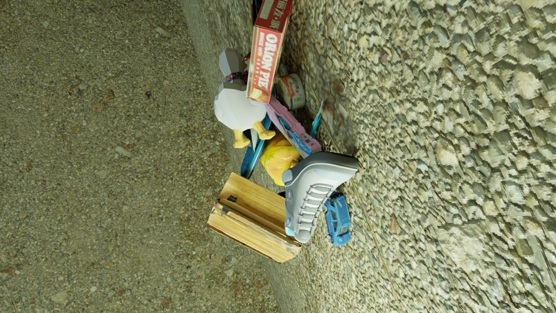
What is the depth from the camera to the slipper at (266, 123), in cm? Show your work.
Edge pixels: (275, 88), (244, 177)
Physical span across the view ≈ 27.3 cm
Span in pixels = √((275 - 244)² + (177 - 88)²) = 94 px
Focal length ≈ 400 px
Depth = focal length × physical span / span in pixels = 400 × 27.3 / 94 = 116.2 cm
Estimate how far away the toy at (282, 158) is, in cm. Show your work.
Edge pixels: (278, 132), (283, 186)
Physical span across the view ≈ 15.5 cm
Span in pixels = √((283 - 278)² + (186 - 132)²) = 54 px
Depth = focal length × physical span / span in pixels = 400 × 15.5 / 54 = 114.8 cm
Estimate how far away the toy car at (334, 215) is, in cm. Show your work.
Edge pixels: (333, 192), (340, 245)
Physical span across the view ≈ 11.7 cm
Span in pixels = √((340 - 333)² + (245 - 192)²) = 53 px
Depth = focal length × physical span / span in pixels = 400 × 11.7 / 53 = 88.3 cm
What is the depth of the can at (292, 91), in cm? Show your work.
Edge pixels: (286, 74), (295, 109)
Physical span across the view ≈ 8.5 cm
Span in pixels = √((295 - 286)² + (109 - 74)²) = 36 px
Depth = focal length × physical span / span in pixels = 400 × 8.5 / 36 = 94.4 cm
